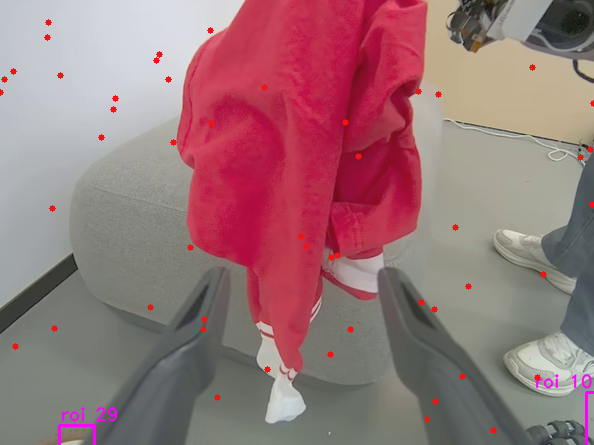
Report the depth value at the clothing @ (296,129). 22 centimetres.
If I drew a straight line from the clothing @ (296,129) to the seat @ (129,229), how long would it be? 40 centimetres.
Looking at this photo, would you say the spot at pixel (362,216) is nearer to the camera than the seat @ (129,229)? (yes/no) Yes.
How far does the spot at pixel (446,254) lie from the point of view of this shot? 97 centimetres.
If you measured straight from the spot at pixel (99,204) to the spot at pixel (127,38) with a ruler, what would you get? 49 centimetres.
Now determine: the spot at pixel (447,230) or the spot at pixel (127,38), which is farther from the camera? The spot at pixel (447,230).
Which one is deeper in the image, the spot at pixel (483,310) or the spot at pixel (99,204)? The spot at pixel (483,310).
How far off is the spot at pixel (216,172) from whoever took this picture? 26 centimetres.
